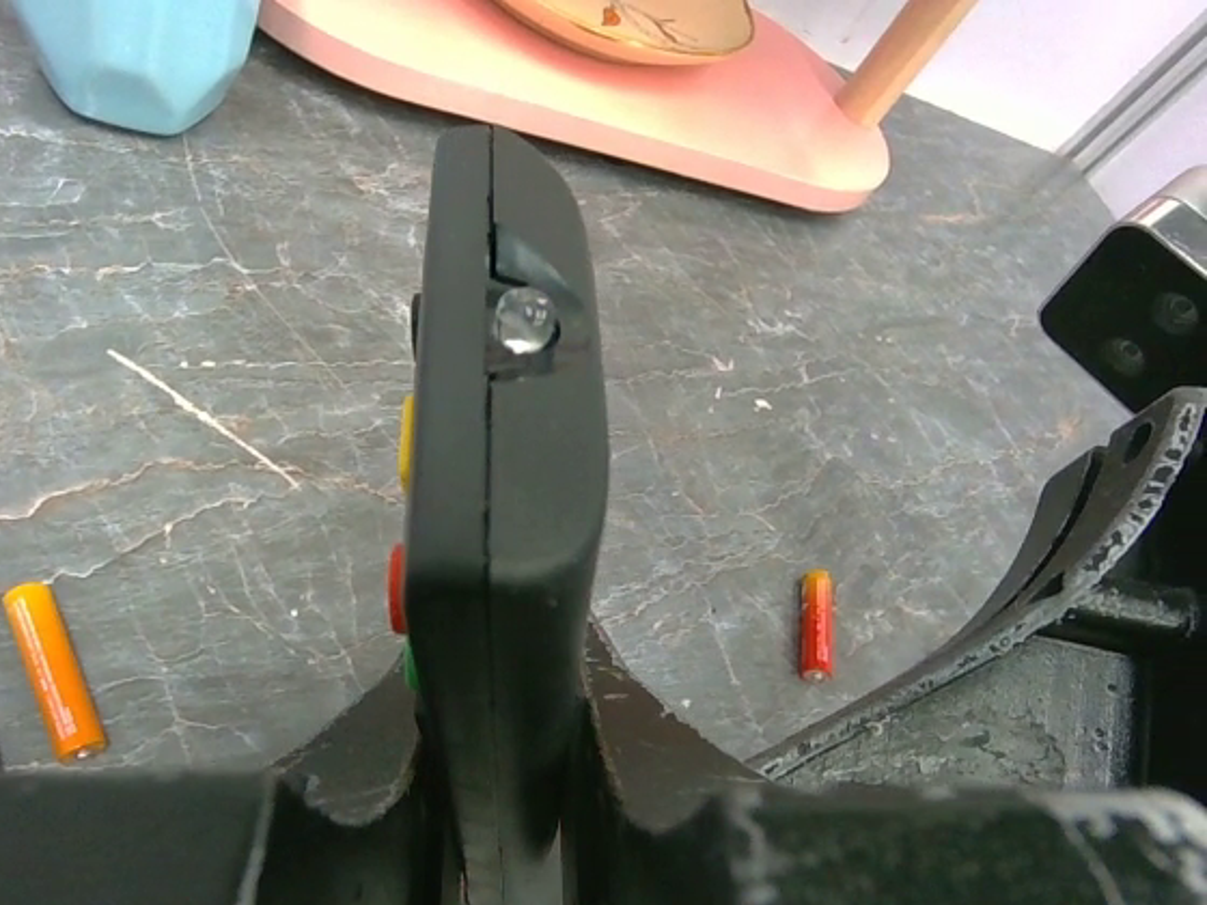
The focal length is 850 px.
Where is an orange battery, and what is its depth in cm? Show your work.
Pixel: (31, 604)
Opposite edges: (24, 584), (84, 757)
Span in the image = √((84 - 24)² + (757 - 584)²) = 183 px
Physical span ≈ 4.4 cm
Depth = focal length × physical span / span in the image = 850 × 4.4 / 183 = 20.4 cm
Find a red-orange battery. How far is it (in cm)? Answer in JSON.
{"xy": [815, 587], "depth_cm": 31.0}
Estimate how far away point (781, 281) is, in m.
0.430
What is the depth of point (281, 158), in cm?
32.4
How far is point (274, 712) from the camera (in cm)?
21.6
